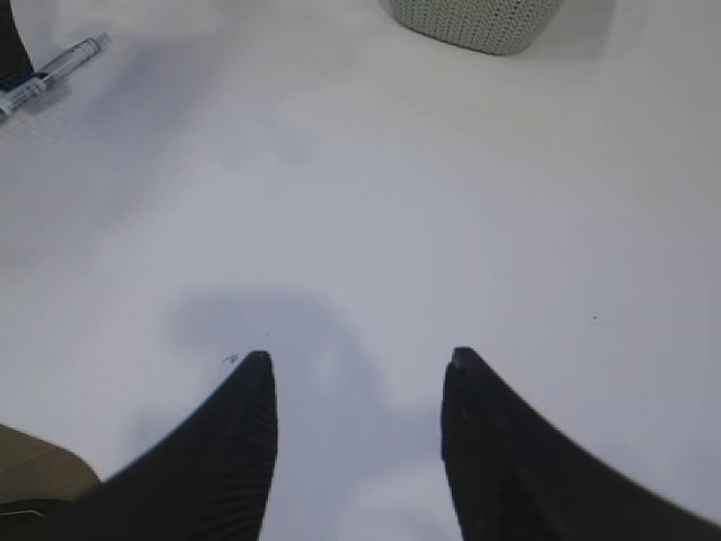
<question>Which one is more in the foreground, the point at (123, 519) or the pen at (55, 68)?</question>
<answer>the point at (123, 519)</answer>
<question>How far from the camera would you say the basket at (473, 20) is?</question>
<answer>41.8 cm</answer>
<question>How distant is the pen at (55, 68) from the basket at (473, 20)?</question>
<answer>30.6 cm</answer>
<question>In this picture, how far from the camera is the point at (659, 381)?</question>
<answer>33.2 cm</answer>
